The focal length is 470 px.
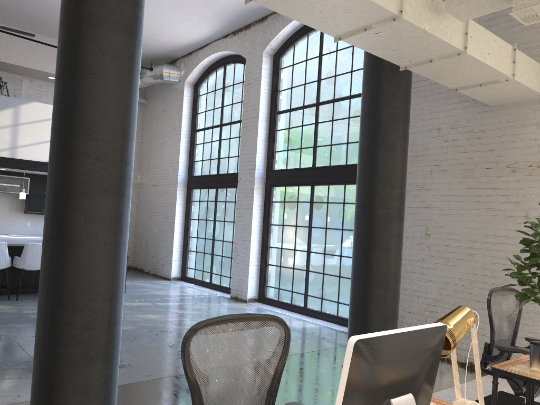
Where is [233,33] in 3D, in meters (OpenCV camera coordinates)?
(-0.76, -3.65, 9.69)

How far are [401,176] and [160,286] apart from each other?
6.67 metres

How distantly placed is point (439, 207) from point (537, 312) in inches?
62.9

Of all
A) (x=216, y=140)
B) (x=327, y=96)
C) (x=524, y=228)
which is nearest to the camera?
(x=524, y=228)

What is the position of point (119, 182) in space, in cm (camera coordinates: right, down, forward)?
(-96, -18, 300)

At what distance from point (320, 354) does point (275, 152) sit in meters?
4.38

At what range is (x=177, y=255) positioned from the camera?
11.2 m

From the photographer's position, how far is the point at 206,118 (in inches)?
430

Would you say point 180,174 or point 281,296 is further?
point 180,174

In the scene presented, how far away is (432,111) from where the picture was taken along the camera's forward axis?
5.98 m

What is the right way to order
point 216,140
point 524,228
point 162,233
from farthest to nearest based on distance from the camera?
1. point 162,233
2. point 216,140
3. point 524,228

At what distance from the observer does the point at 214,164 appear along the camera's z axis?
10.5 meters

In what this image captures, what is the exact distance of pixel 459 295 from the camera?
5529 millimetres

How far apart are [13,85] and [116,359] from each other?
10060 millimetres

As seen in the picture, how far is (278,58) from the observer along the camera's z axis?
8.90 m

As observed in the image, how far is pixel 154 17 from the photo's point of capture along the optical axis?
923 centimetres

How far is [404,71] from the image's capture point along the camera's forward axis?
16.0 feet

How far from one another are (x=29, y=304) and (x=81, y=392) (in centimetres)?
519

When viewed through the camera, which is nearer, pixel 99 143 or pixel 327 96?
pixel 99 143

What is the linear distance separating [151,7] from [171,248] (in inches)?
208

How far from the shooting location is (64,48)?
2930mm

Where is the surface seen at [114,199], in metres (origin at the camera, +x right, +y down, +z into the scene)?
(-0.99, -0.07, 2.97)
